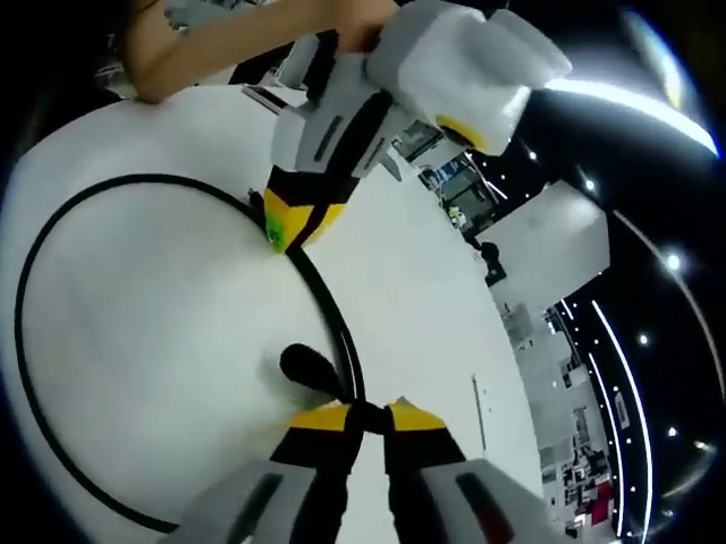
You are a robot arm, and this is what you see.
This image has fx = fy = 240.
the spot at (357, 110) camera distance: 9.7 cm.
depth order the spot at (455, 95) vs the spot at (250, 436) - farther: The spot at (250, 436).
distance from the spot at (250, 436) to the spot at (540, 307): 311.3 cm.
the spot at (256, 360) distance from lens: 11.1 cm.
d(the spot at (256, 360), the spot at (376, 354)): 10.1 cm.
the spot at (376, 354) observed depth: 18.7 cm.
